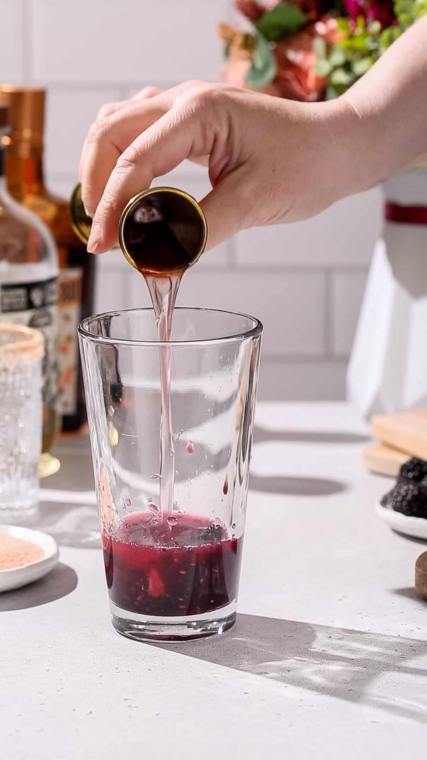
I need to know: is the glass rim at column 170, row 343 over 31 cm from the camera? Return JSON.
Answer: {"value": true}
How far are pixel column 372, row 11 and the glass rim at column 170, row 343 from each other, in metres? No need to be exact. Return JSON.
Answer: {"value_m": 0.42}
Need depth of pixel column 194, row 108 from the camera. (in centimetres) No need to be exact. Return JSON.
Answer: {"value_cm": 81}
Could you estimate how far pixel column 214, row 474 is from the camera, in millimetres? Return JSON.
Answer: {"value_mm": 758}
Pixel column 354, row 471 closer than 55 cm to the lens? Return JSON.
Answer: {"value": false}
